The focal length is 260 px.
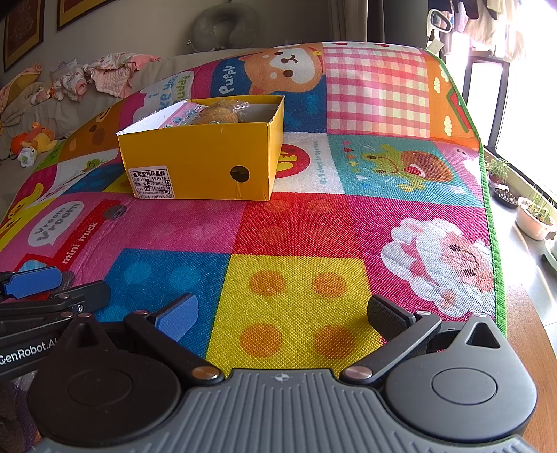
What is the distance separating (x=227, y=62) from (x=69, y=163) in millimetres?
405

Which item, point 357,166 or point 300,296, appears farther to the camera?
point 357,166

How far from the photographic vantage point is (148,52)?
95.9cm

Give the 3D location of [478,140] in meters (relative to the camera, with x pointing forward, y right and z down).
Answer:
(0.377, 0.384, -0.186)

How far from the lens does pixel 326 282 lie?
0.174 meters

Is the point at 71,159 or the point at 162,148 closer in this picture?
the point at 162,148

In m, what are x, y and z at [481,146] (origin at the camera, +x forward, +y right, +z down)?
(0.376, 0.391, -0.175)

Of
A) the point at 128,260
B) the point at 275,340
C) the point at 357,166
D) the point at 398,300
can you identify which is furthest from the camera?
the point at 357,166

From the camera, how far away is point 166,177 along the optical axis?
0.241 meters

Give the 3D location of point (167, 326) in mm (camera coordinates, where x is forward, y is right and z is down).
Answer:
(96, -48, 38)

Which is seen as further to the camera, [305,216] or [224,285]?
[305,216]

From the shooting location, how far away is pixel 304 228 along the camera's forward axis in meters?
0.222

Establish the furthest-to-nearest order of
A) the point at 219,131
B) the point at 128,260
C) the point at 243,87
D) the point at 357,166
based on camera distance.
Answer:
the point at 243,87, the point at 357,166, the point at 219,131, the point at 128,260

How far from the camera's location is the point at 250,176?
0.777 feet

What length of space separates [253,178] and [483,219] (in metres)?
0.267

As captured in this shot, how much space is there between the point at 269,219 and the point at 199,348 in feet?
0.430

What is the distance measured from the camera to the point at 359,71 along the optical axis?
14.66 inches

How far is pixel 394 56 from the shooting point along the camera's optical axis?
14.40 inches

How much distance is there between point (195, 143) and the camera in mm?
217

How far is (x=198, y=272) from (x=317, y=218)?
0.115 metres

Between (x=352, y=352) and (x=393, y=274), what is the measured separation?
0.073 m

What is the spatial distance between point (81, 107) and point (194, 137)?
4.448 feet

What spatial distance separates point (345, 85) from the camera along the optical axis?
0.380 meters
